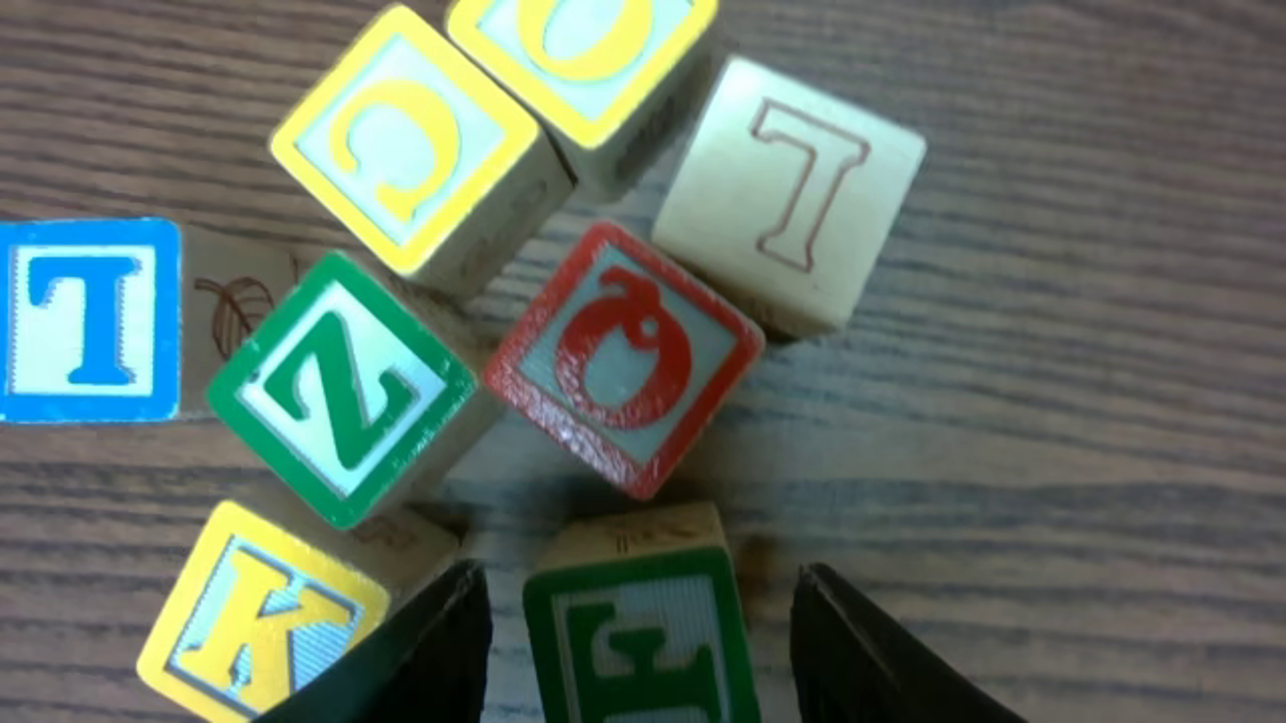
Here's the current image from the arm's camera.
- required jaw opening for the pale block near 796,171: 2.9cm
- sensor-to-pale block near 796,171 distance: 8.9cm
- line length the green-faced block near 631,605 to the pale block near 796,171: 6.4cm
